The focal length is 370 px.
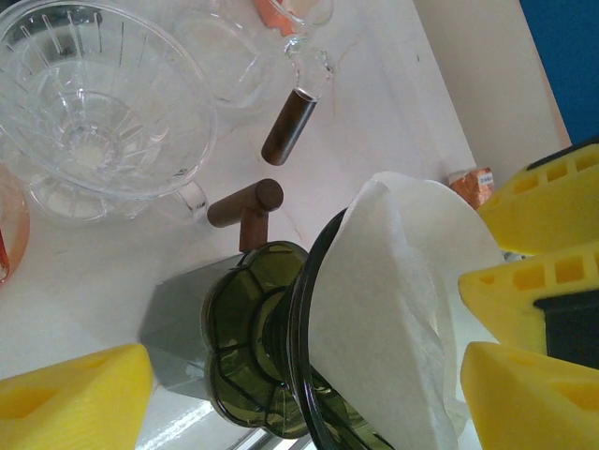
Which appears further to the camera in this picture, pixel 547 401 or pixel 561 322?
pixel 561 322

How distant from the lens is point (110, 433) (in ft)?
0.252

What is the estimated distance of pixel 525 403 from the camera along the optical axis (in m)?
0.069

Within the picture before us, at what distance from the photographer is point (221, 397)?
0.164 m

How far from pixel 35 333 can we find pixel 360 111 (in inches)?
15.20

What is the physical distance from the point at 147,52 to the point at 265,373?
0.610 feet

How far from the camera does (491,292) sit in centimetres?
12.5

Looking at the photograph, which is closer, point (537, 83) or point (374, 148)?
point (374, 148)

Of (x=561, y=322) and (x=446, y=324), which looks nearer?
(x=561, y=322)

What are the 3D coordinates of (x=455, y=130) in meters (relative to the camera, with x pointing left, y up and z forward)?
(-0.257, 0.155, 0.605)

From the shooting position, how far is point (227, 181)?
306mm

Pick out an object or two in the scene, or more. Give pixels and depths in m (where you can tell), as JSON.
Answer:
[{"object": "brown handle", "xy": [291, 127], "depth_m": 0.275}, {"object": "clear glass dripper", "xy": [94, 112]}, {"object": "white coffee filter", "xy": [393, 292], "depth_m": 0.117}]

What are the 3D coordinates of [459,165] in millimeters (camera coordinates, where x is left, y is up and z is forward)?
(-253, 94, 583)

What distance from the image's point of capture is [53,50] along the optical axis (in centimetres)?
18.4

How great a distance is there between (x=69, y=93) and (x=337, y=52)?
321 millimetres

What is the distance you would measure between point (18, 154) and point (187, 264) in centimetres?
12.3

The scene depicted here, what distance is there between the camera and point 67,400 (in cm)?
6.5

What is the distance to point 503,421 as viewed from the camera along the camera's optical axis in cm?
7.7
